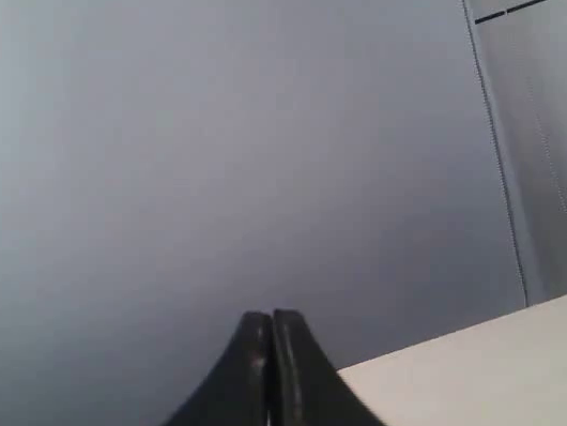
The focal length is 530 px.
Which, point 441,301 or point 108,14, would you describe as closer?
point 108,14

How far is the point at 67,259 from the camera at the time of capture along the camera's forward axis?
2.648 ft

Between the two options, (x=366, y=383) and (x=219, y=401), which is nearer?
(x=219, y=401)

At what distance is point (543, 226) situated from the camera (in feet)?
2.914

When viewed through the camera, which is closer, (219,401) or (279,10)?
(219,401)

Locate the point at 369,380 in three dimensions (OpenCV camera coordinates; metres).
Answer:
(0.105, 0.205, 0.653)

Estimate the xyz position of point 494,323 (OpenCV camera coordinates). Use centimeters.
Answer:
(27.2, 14.2, 69.0)

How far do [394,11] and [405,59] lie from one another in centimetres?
7.2

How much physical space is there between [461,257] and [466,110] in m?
0.240

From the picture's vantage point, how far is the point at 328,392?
3.26 inches

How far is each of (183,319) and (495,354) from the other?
18.42 inches

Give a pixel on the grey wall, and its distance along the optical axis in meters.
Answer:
[201, 135], 0.794 meters

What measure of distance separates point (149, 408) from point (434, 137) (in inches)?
25.23

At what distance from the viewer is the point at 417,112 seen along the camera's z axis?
2.712ft

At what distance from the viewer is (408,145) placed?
0.836 meters

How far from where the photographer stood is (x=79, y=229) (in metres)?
0.799

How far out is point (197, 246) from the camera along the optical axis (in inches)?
32.60

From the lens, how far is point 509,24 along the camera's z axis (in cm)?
80.8
